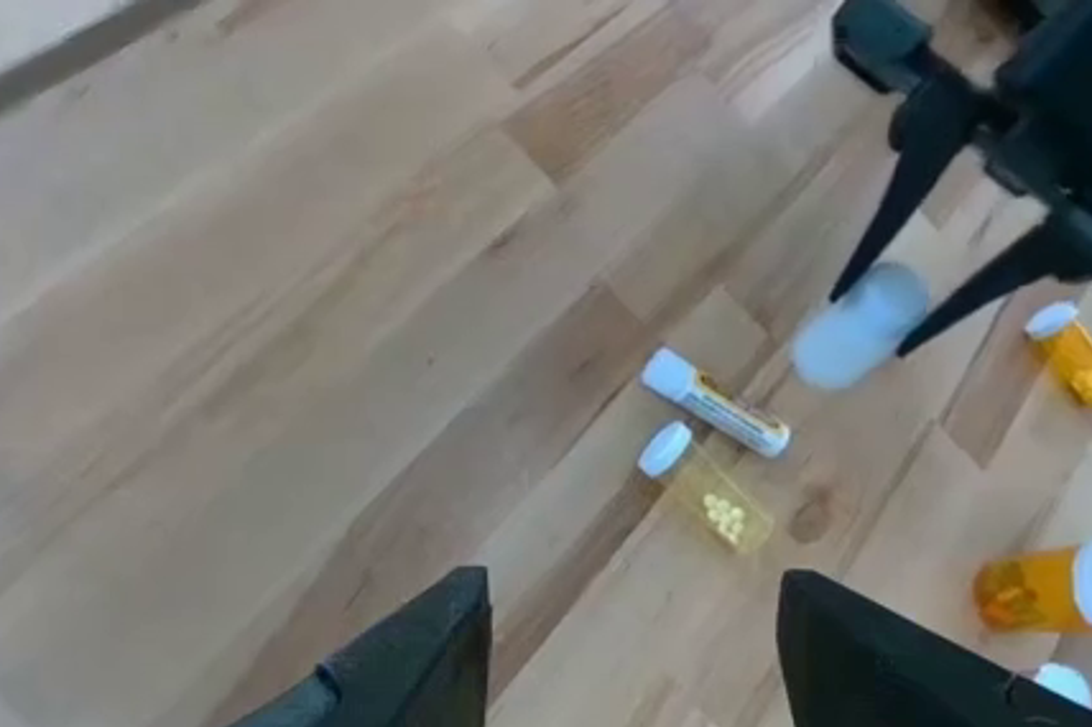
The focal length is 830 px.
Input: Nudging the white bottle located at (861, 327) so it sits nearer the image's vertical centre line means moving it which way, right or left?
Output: Left.
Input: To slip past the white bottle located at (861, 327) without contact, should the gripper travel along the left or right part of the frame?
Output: Left.
